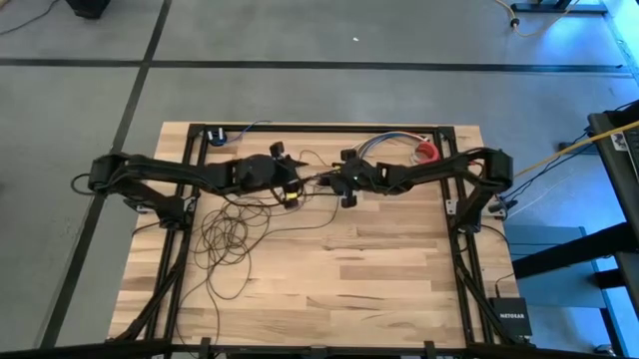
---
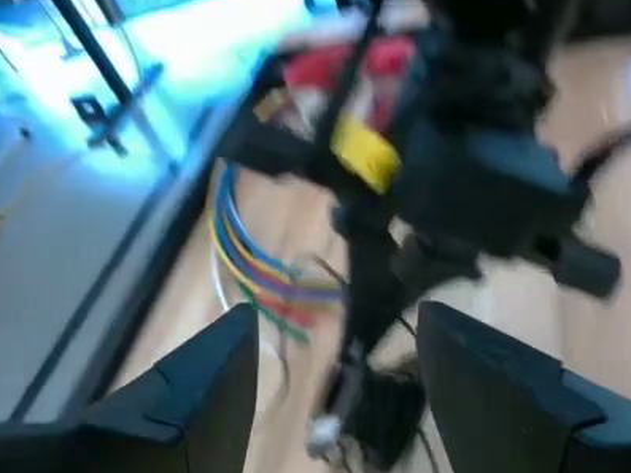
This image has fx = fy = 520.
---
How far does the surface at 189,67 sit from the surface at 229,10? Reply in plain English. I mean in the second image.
From the surface at 229,10 to the surface at 189,67 it is 0.67 meters.
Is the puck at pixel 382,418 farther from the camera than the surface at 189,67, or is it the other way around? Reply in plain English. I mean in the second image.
Between the puck at pixel 382,418 and the surface at 189,67, the one lying at greater depth is the surface at 189,67.
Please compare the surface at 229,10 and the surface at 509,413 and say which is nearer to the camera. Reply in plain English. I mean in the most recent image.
Between the surface at 509,413 and the surface at 229,10, the nearer to the camera turns out to be the surface at 509,413.
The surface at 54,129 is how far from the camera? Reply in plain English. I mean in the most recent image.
From where the picture was taken, the surface at 54,129 is about 2.93 meters away.
